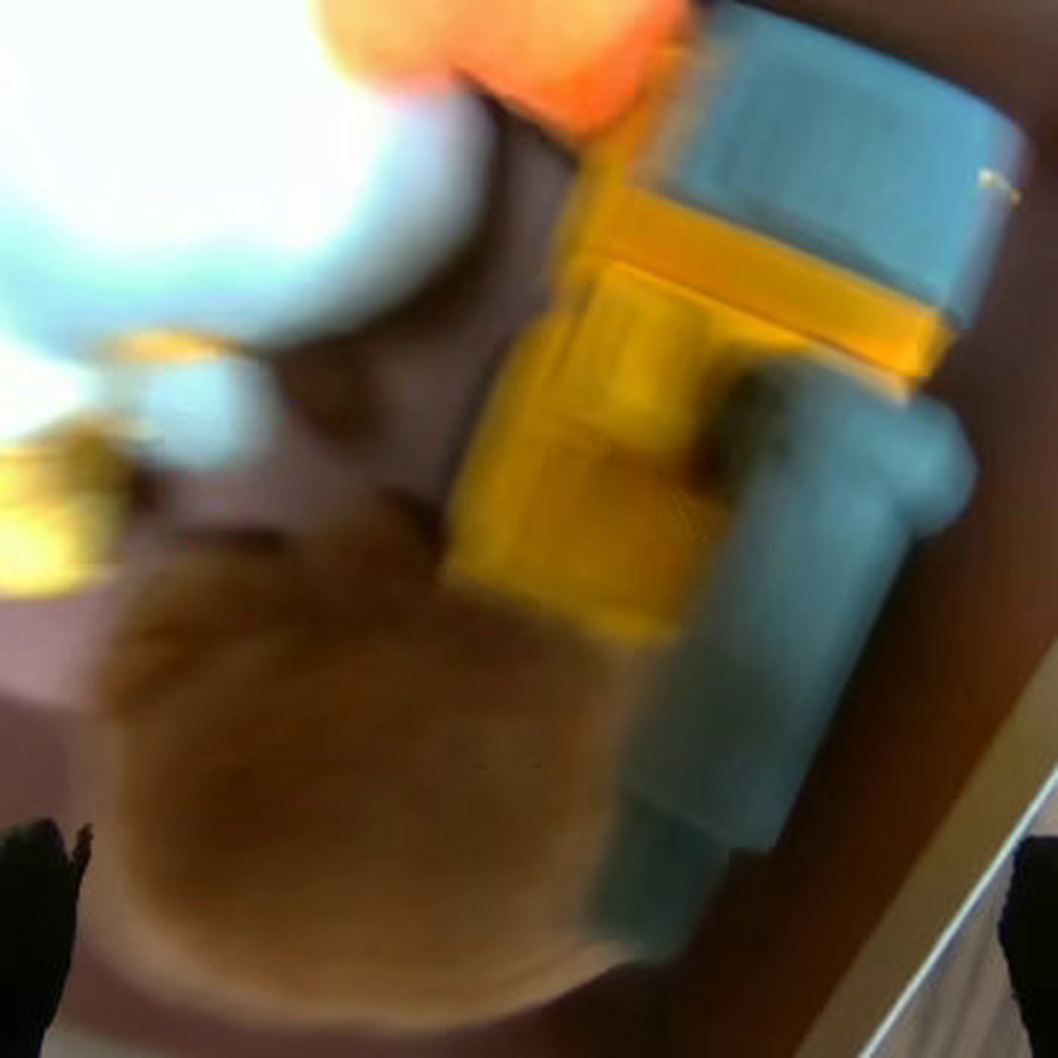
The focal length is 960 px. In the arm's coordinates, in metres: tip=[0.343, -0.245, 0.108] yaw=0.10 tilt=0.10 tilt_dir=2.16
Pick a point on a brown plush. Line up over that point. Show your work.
Brown plush: at (360, 724)
Going straight down, the gripper lands at: (557, 633)
Error right in the picture ≈ -0.030 m
Error up in the picture ≈ -0.016 m
Picture right, in the arm's axes = (cos(yaw), sin(yaw)) = (cos(0.10), sin(0.10)) = (0.995, 0.100)
Picture up, in the arm's axes = (-sin(yaw), cos(yaw)) = (-0.100, 0.995)
Move = error right × picture right + error up × picture up = -0.030 × (0.995, 0.100) + (-0.016) × (-0.100, 0.995) = (-0.028, -0.019) m
New position = tip + move = (0.343, -0.245) + (-0.028, -0.019) = (0.315, -0.264) m
Distance to move = √((-0.028)² + (-0.019)²) = 0.034 m
Already lined up (within 0.02 m)? 0.034 ≥ 0.02, so no
